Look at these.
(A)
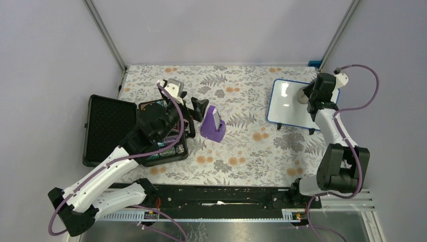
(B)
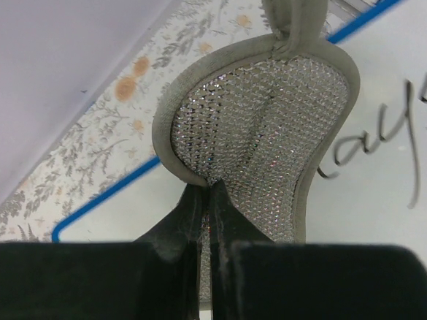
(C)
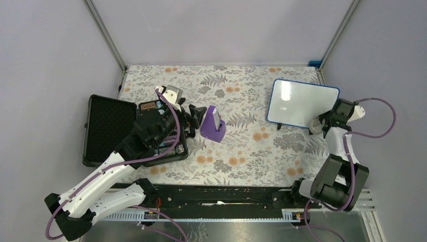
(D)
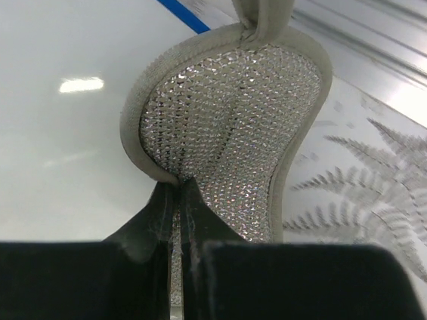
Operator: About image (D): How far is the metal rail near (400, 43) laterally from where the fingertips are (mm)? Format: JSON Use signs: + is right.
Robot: {"right_mm": 147}
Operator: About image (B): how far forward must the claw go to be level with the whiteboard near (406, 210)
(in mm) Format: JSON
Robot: {"estimate_mm": 15}
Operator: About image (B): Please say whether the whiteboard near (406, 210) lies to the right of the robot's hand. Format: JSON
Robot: {"estimate": true}
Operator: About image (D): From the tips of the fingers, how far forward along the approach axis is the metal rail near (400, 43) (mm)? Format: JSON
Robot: {"estimate_mm": 108}
